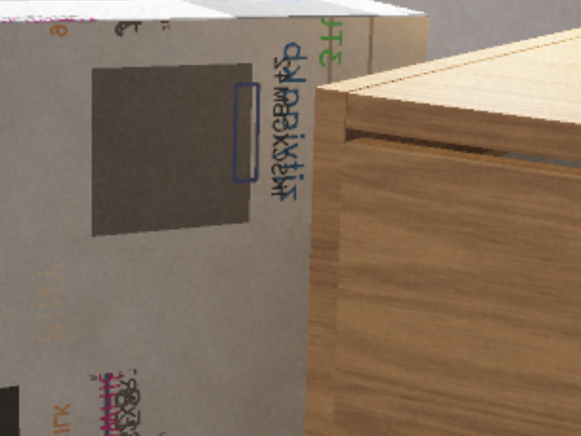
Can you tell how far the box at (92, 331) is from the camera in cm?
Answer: 58.5cm
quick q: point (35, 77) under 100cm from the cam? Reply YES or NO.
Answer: YES
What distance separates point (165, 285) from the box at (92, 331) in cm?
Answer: 3.1cm
